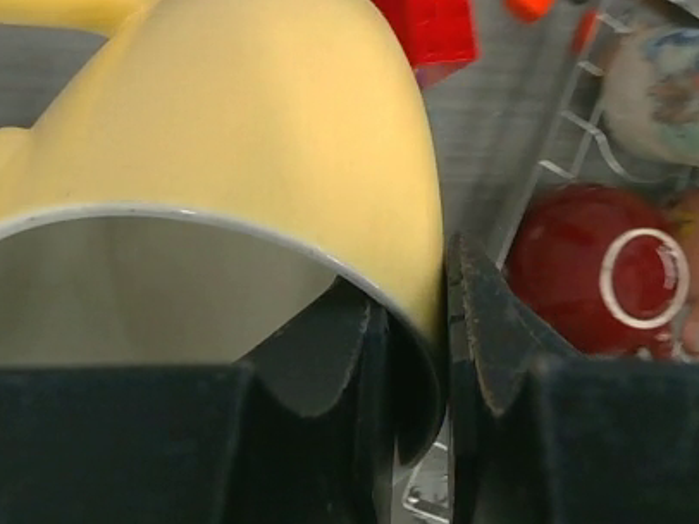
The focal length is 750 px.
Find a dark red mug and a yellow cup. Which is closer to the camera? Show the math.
Dark red mug: at (594, 259), depth ≈ 41.4 cm
Yellow cup: at (214, 181), depth ≈ 9.7 cm
Depths: 9.7 < 41.4
Closer to the camera: yellow cup
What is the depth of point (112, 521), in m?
0.031
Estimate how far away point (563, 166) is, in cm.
55.1
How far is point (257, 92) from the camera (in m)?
0.113
